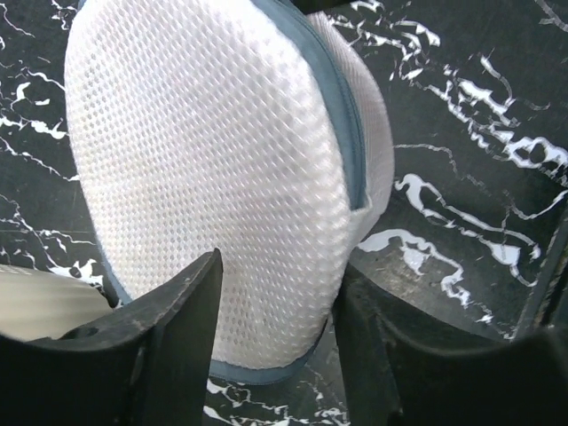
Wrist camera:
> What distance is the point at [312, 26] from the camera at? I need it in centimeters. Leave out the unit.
10.2
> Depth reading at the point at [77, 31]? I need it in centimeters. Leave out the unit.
15.0
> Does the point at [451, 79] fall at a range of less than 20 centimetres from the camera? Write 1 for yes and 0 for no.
0
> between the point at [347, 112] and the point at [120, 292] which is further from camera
point at [120, 292]
